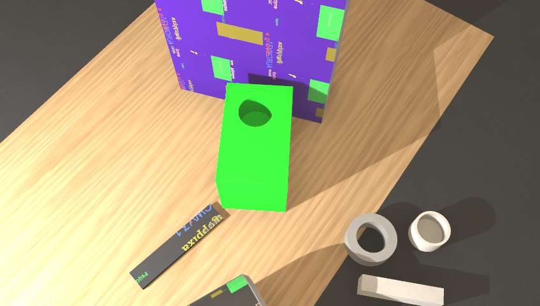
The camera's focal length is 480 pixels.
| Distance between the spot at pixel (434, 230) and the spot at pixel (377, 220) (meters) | 0.064 metres |
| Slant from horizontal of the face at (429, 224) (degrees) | 1° |
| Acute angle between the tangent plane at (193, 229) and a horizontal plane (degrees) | 0° |
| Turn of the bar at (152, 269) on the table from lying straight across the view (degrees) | 43° |
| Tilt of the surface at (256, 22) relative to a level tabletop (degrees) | 90° |
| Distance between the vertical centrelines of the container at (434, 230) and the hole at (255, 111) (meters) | 0.206 metres |
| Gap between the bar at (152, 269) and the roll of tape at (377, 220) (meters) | 0.129 metres |
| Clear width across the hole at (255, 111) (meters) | 0.034 metres |
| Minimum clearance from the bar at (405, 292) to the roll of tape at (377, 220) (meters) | 0.014 metres |
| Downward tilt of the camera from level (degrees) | 65° |
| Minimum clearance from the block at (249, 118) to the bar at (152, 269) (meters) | 0.007 metres |
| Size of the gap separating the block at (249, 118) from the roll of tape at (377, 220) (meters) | 0.067 metres |
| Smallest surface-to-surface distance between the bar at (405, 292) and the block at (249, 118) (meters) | 0.101 metres |
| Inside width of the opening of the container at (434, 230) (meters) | 0.031 metres |
